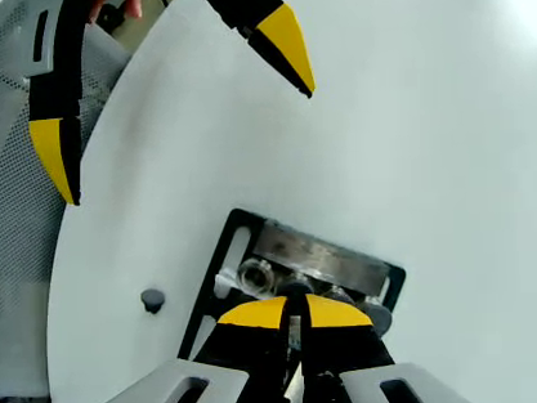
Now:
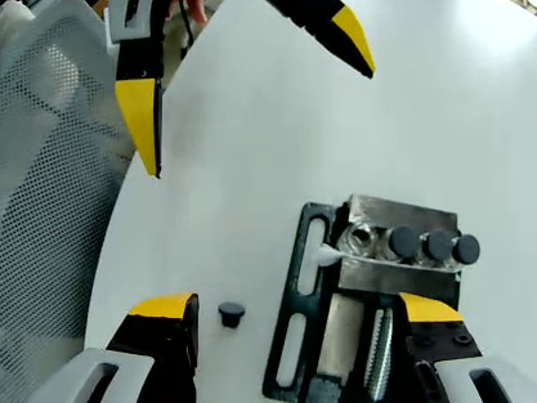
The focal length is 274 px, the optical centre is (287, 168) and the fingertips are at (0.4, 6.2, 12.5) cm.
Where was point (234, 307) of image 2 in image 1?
[154, 297]
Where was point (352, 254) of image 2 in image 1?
[244, 289]
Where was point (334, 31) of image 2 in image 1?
[262, 39]
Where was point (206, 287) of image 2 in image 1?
[134, 274]
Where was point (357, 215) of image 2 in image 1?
[260, 251]
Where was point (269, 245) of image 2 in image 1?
[193, 243]
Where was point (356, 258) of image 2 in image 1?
[248, 292]
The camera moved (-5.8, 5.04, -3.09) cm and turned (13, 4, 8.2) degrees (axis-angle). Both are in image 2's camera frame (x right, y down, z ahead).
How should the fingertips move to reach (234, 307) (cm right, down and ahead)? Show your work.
Same point in image 1: (154, 297)
Lens distortion: too large to triangulate
Depth ≈ 16.9 cm
Right of the camera ≈ -3.7 cm
Down from the camera ≈ 9.5 cm
Offset = (right, down, depth) - fingertips = (-3.7, 9.5, 16.9) - (0.4, 6.2, 12.5) = (-4.1, 3.3, 4.4) cm
Between the fingers? no
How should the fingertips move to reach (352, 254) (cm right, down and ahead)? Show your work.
Same point in image 1: (244, 289)
Lens distortion: small
With the camera's turn undone = (244, 289) rotated by (-13, -4, -8.2) degrees = (242, 383)
Disparity in y = 383 - 254 = 129 px
Pixels from centre = 383 - 168 = 215 px
Depth = (focal length × move down - pixels from centre × move ahead) / disparity = (274 × 5.04 - 215 × (-3.09)) / 129 = (1380.96 - (-664.35)) / 129 = 2045.31 / 129 = 15.9 cm
Right of the camera ≈ 4.0 cm
Down from the camera ≈ 5.2 cm
Offset = (right, down, depth) - fingertips = (4.0, 5.2, 15.9) - (0.4, 6.2, 12.5) = (3.6, -1.0, 3.4) cm
Between the fingers? no
